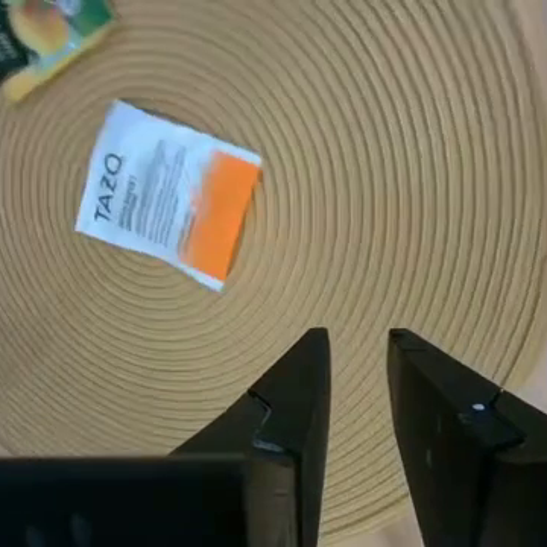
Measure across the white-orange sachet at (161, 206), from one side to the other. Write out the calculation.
True size ~ 6.5 cm
Edge pixels: (144, 254), (192, 128)
Apparent size = sqrt((192 - 144)**2 + (254 - 128)**2) = 135 px
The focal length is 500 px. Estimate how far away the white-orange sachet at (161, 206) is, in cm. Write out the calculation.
Depth = focal length * true size / apparent size = 500 * 6.5 / 135 = 24.1 cm
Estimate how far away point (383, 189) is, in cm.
20.5
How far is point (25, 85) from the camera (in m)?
0.24
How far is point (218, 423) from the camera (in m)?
0.07
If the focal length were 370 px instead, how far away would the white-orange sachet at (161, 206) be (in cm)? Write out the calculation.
Depth = focal length * true size / apparent size = 370 * 6.5 / 135 = 17.8 cm
